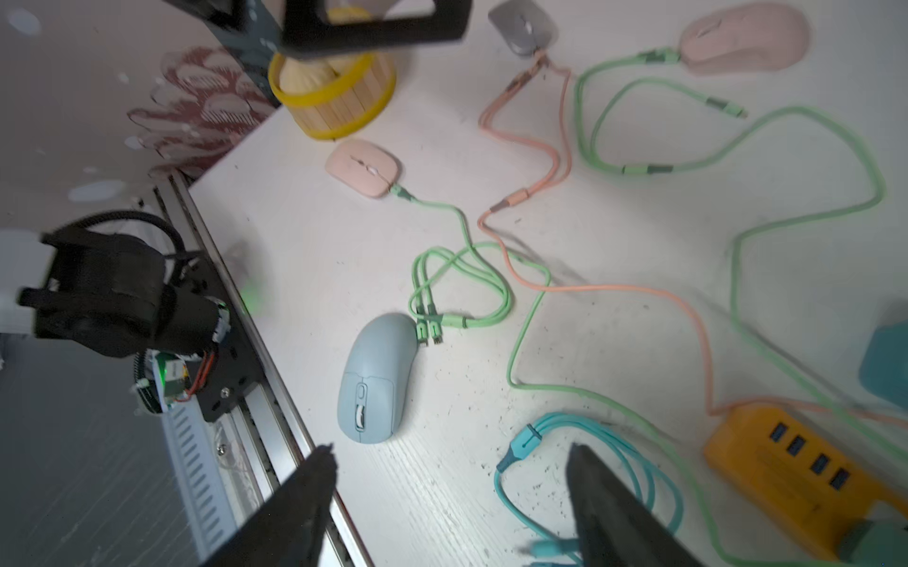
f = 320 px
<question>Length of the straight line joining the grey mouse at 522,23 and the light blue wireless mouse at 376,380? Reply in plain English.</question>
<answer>My estimate is 17.2 inches.</answer>
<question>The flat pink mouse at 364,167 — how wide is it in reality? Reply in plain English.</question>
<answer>Looks like 2.3 inches.</answer>
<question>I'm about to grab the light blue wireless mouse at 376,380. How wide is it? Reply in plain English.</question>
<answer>About 2.3 inches, judging by the image.</answer>
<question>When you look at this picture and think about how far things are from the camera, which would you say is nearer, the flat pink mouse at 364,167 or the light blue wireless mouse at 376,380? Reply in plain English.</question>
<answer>That would be the light blue wireless mouse.</answer>
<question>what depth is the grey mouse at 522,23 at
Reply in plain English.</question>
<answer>Roughly 16.0 inches.</answer>
